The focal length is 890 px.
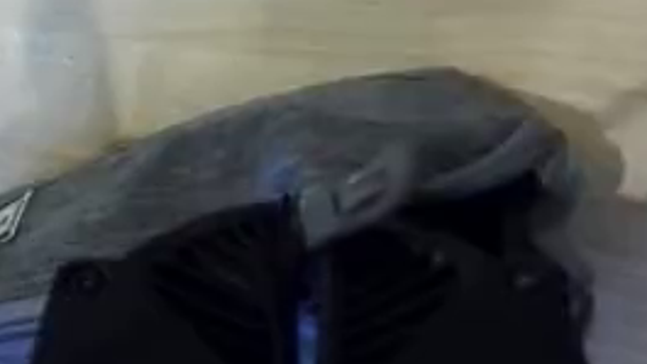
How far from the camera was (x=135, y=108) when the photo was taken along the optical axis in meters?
0.32

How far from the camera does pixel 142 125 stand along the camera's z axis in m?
0.32

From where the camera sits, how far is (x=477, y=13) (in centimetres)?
27.2

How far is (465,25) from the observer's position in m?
0.27

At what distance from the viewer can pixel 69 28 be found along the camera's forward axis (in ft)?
1.09

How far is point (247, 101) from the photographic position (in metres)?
0.30

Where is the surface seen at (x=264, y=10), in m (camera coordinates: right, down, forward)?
(-0.020, -0.058, 0.300)

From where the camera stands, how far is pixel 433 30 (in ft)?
0.91

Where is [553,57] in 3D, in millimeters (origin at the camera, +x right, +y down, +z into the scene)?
(68, -37, 265)

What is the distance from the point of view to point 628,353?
261 millimetres

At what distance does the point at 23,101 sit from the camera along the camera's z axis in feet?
1.12

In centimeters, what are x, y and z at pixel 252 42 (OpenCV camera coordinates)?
(-2.4, -4.8, 30.2)
